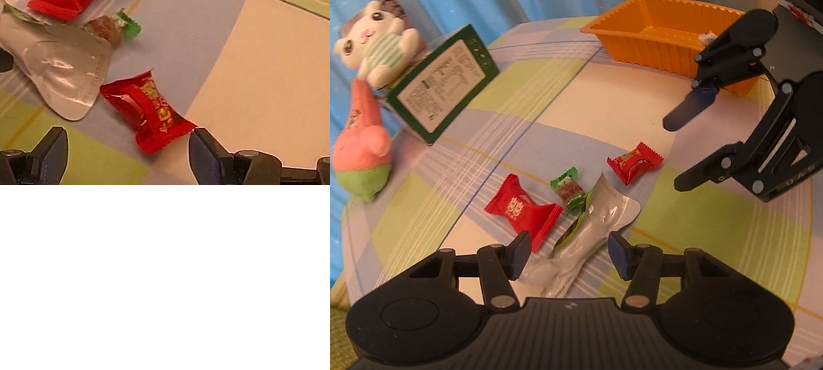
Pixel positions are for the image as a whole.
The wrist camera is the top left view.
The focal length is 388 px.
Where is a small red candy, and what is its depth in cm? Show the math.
Location: (150, 108)
Endpoints: (125, 79), (171, 142)
Span in pixels = sqrt((171 - 125)**2 + (142 - 79)**2) = 78 px
True span ~ 4.2 cm
Distance = focal length * true span / span in pixels = 388 * 4.2 / 78 = 20.9 cm
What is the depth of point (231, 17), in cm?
27.6
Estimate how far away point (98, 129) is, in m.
0.210
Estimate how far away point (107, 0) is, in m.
0.285
